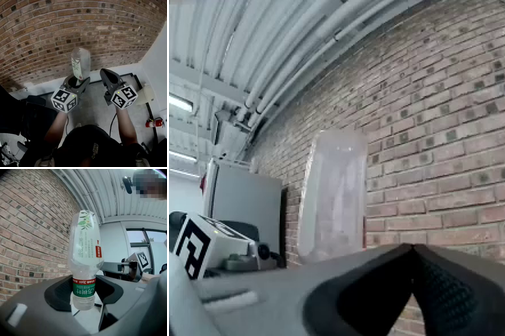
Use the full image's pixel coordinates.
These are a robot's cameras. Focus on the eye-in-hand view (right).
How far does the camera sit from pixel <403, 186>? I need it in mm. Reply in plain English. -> The camera is 637 mm from pixel <403, 186>.
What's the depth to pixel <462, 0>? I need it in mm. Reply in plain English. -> Depth: 550 mm.
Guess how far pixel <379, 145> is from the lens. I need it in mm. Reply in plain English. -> Estimated at 789 mm.
